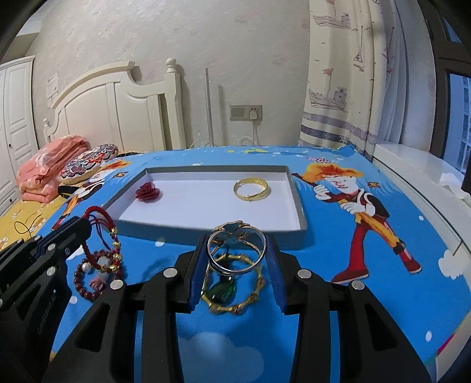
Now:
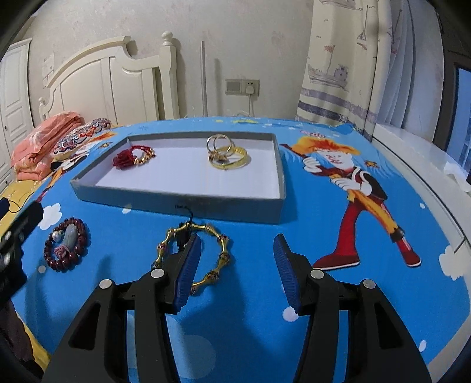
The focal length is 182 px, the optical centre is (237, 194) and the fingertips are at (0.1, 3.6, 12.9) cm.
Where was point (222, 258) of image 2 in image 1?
[259, 282]
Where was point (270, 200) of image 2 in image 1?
[294, 231]
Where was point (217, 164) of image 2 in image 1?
[242, 196]
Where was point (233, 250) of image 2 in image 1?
[267, 275]
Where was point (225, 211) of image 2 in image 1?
[255, 241]
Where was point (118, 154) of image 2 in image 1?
[141, 187]
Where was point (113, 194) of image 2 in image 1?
[143, 227]
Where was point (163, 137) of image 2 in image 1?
[183, 170]
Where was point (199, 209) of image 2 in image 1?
[231, 241]
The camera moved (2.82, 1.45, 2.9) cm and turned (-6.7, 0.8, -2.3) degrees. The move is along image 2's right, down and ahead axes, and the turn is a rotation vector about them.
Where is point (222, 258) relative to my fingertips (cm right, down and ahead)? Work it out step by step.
Match in image 1: (259, 282)
Lens distortion: too large to triangulate
Depth ≈ 13.9 cm
Right of the camera ≈ -1.2 cm
Down from the camera ≈ 5.1 cm
From the fingertips = (right, down, depth) - fingertips = (-1.2, 5.1, 13.9) - (0.1, 3.6, 12.9) = (-1.3, 1.5, 1.0) cm
Between the fingers? maybe
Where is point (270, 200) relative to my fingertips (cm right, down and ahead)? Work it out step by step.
Match in image 1: (294, 231)
Lens distortion: too large to triangulate
Depth ≈ 15.5 cm
Right of the camera = (x - centre x) · depth / focal length = (270 - 237) · 15.5 / 182 = 2.8 cm
Down from the camera = (y - centre y) · depth / focal length = (200 - 194) · 15.5 / 182 = 0.5 cm
From the fingertips = (right, down, depth) - fingertips = (2.8, 0.5, 15.5) - (0.1, 3.6, 12.9) = (2.7, -3.1, 2.6) cm
Between the fingers? no
